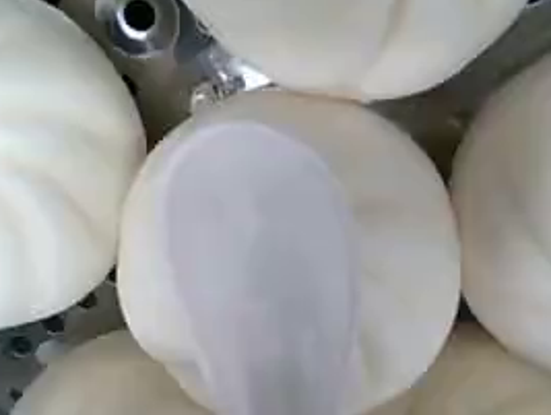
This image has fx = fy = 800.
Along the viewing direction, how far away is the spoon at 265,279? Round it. 0.14 m or so.
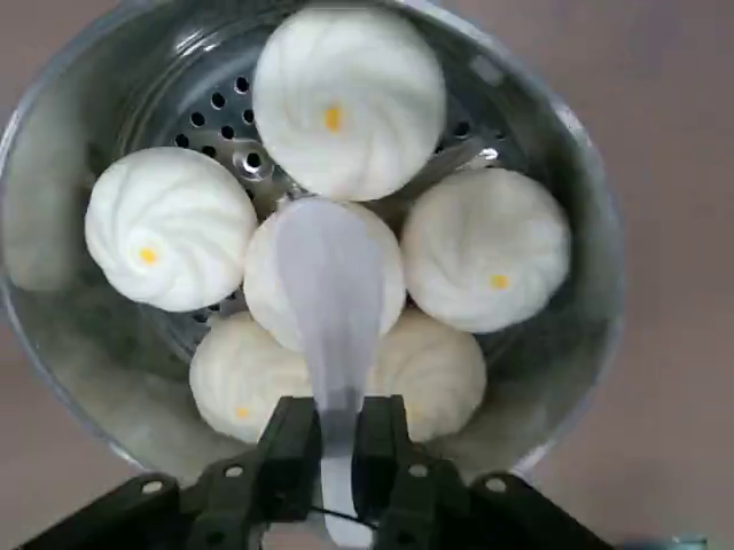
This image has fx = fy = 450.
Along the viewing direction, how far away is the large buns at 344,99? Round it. 0.16 m or so.
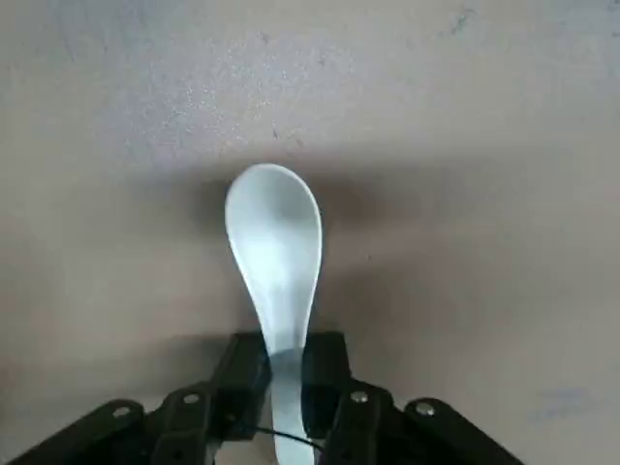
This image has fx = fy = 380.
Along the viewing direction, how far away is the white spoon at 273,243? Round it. 0.14 m or so.
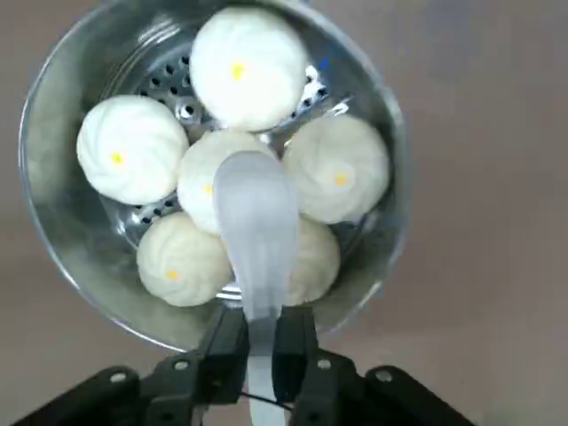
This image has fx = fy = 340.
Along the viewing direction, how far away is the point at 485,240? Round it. 0.43 m or so.
